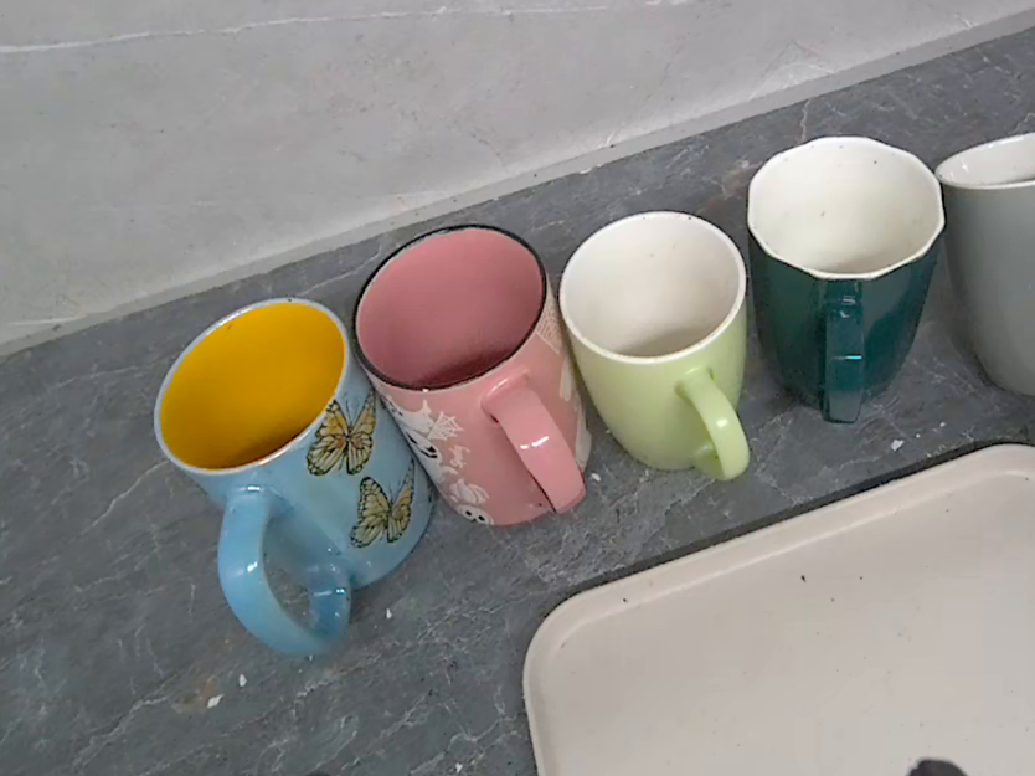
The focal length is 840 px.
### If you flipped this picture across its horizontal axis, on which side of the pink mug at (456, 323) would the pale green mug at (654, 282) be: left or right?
right

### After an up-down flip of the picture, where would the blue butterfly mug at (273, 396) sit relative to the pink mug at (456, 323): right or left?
left

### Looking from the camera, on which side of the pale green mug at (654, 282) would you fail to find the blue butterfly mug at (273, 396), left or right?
right

